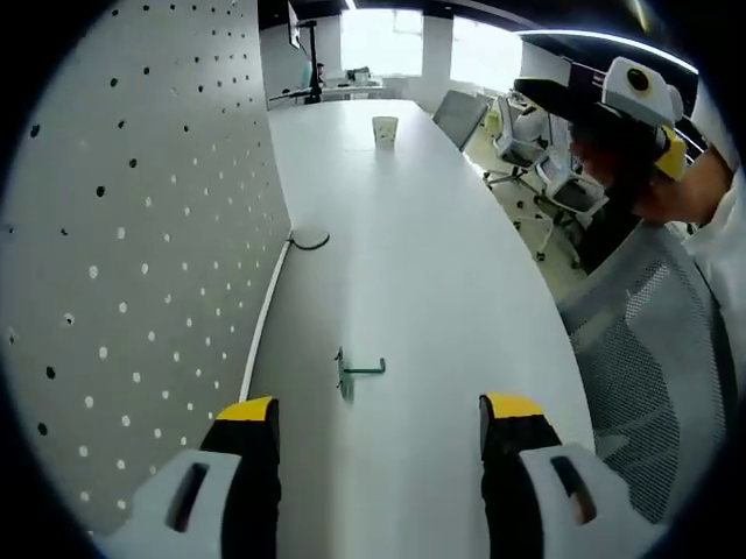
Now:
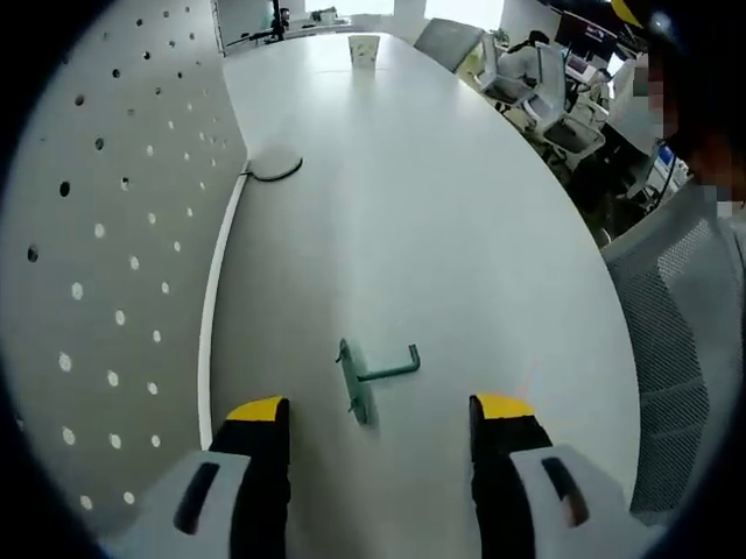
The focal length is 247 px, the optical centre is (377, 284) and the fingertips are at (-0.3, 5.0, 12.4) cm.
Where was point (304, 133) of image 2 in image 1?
[333, 209]
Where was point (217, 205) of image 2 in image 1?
[264, 267]
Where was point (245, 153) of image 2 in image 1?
[289, 222]
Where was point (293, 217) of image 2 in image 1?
[320, 277]
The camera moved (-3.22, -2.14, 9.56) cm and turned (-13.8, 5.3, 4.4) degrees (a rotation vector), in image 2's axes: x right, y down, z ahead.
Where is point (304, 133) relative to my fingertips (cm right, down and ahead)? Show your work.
Match in image 1: (333, 209)
Lens distortion: too large to triangulate
Depth by eye: about 23.3 cm
Right of the camera: about -8.2 cm
Down from the camera: about -17.1 cm
From the fingertips = (right, down, depth) - fingertips = (-8.2, -17.1, 23.3) - (-0.3, 5.0, 12.4) = (-7.9, -22.1, 10.9) cm
Is that point where the fingertips would close? no
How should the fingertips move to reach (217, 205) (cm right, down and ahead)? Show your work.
Match in image 1: (264, 267)
Lens distortion: too large to triangulate
Depth by eye: about 15.0 cm
Right of the camera: about -12.0 cm
Down from the camera: about -5.9 cm
From the fingertips = (right, down, depth) - fingertips = (-12.0, -5.9, 15.0) - (-0.3, 5.0, 12.4) = (-11.7, -10.9, 2.6) cm
Is that point where the fingertips would close? no
